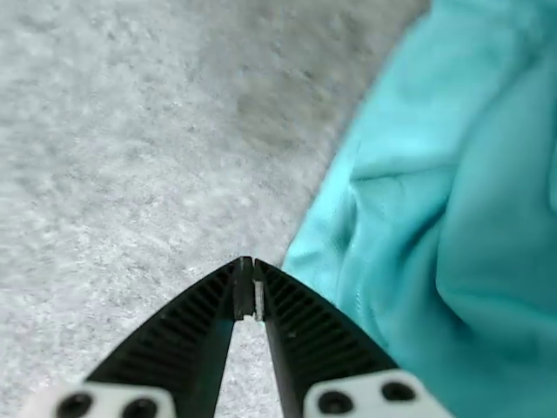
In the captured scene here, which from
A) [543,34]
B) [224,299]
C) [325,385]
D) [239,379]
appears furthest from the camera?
[239,379]

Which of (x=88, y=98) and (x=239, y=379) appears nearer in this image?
(x=88, y=98)

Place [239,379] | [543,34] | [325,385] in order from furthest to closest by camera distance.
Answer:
1. [239,379]
2. [543,34]
3. [325,385]

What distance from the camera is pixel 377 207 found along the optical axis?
151 millimetres

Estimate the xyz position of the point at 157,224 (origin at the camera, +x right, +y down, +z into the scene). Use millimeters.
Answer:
(-46, 8, 165)

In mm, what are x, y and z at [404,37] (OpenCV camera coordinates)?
(46, -57, 136)

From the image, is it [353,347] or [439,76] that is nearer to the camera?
[353,347]

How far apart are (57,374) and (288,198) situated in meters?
0.149

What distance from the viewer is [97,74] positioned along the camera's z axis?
141 mm

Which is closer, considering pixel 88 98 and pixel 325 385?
pixel 325 385

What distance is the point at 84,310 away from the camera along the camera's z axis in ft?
0.598

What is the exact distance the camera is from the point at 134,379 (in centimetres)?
8.1

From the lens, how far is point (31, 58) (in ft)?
0.455

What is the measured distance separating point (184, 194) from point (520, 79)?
0.131 metres

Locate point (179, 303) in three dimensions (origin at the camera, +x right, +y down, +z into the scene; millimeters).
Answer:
(-24, 26, 106)

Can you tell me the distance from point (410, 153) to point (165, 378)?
0.370ft

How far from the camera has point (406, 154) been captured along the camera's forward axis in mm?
148

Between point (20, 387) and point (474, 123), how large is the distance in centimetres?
24.4

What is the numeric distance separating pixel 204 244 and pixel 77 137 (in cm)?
6.4

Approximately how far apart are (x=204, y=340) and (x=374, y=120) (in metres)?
0.100

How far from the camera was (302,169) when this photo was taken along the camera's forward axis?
0.509 feet

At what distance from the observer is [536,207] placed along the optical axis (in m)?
0.145

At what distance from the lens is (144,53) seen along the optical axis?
0.139m
